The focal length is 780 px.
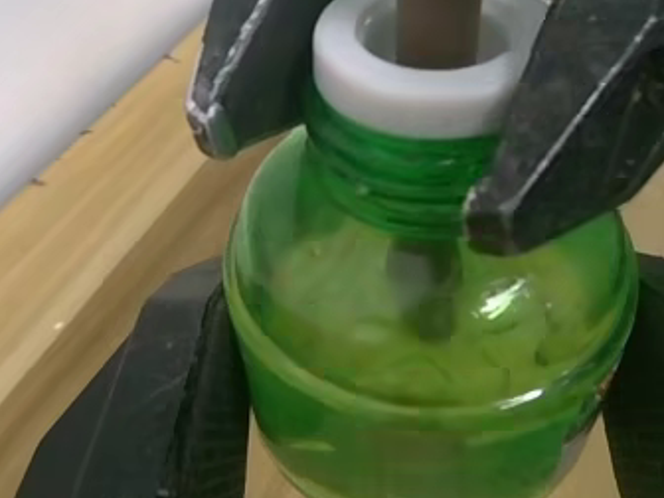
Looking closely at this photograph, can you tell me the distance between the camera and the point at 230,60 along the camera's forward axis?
2.71 inches

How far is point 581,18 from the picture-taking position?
0.060 metres

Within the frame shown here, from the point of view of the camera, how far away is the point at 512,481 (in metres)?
0.078

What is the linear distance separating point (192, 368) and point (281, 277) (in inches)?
0.44

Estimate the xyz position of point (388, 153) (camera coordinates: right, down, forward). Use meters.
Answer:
(0.004, -0.007, 0.061)

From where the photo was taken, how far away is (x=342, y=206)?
0.221 feet

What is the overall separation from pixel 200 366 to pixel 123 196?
10.68 inches

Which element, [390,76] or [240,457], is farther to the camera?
[240,457]

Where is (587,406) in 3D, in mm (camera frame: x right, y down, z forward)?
(25, 15, 75)

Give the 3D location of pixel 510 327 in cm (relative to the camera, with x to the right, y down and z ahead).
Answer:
(1.6, 0.7, 6.8)

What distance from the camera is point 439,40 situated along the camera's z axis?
0.196ft

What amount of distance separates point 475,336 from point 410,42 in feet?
0.084

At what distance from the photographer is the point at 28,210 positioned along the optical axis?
1.049ft

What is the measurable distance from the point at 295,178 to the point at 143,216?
260mm

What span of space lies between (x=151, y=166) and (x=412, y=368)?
0.290 m

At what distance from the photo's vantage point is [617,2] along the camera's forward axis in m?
0.059

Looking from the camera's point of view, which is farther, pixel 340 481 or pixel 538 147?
pixel 340 481

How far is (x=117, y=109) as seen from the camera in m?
0.367

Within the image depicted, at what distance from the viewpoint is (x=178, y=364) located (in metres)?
0.070
